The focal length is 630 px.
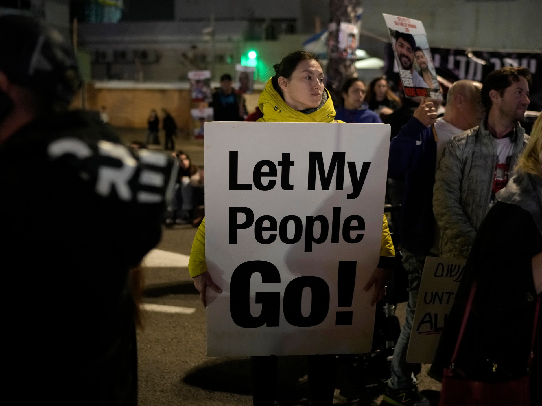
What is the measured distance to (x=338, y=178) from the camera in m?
3.05

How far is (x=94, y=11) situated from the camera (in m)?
59.1

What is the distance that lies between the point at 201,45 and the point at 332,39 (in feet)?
120

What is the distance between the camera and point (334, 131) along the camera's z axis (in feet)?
9.88

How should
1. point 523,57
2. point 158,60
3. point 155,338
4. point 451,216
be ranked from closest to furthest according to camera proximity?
point 451,216
point 155,338
point 523,57
point 158,60

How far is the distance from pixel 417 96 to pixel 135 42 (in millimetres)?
47029

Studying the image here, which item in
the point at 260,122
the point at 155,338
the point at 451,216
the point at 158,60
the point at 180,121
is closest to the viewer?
the point at 260,122

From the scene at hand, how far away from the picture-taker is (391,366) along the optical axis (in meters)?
4.01

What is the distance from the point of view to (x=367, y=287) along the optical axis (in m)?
3.17

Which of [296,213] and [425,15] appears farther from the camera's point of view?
[425,15]

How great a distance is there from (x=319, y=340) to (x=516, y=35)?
36430mm

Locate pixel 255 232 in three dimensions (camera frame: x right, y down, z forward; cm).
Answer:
(-8, 14, 305)

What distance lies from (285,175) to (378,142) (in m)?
0.49

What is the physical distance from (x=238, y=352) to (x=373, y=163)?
1.16 m

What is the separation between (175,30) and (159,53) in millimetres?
2239

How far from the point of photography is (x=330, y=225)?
309cm

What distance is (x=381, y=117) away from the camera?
27.0 feet

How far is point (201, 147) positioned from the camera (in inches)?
1126

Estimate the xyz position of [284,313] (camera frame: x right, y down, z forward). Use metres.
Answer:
(0.07, 0.55, 3.14)

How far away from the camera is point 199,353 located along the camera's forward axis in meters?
5.10

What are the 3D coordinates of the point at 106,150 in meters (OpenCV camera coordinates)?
(-0.43, -0.14, 1.66)

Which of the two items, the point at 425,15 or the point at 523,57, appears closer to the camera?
the point at 523,57

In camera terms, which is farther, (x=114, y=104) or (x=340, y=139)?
(x=114, y=104)
